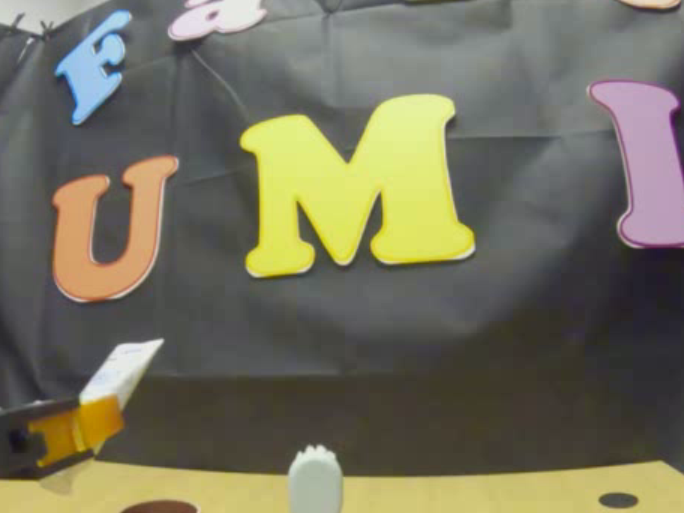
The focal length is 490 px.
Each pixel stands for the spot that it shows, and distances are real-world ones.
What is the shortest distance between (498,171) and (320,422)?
51.3 centimetres

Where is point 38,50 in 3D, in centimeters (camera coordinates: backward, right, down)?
(-117.3, -91.7, -82.5)

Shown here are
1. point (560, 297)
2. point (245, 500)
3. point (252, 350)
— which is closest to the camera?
point (245, 500)

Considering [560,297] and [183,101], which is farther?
[183,101]

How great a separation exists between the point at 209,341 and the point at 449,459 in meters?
0.441

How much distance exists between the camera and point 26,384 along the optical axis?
0.834m

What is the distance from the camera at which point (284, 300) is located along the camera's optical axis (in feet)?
2.448

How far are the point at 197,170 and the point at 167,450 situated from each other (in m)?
0.582

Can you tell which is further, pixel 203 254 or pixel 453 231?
pixel 203 254

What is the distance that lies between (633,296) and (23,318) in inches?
45.05

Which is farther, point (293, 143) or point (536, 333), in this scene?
point (293, 143)

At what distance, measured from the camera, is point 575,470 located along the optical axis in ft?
1.895

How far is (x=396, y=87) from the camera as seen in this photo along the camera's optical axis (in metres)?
0.796

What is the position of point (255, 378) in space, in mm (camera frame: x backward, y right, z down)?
(-725, -137, 216)

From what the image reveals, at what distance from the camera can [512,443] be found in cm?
61.9

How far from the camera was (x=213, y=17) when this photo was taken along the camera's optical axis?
3.234 feet

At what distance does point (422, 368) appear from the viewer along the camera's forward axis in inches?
26.25

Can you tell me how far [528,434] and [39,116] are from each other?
1.367 metres

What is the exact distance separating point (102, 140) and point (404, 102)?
659 millimetres

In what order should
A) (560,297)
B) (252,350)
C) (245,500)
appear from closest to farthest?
(245,500)
(560,297)
(252,350)

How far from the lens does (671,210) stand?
583 mm

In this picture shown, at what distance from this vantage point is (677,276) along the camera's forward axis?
58.2 cm

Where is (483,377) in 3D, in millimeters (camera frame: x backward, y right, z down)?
(-645, 205, 188)
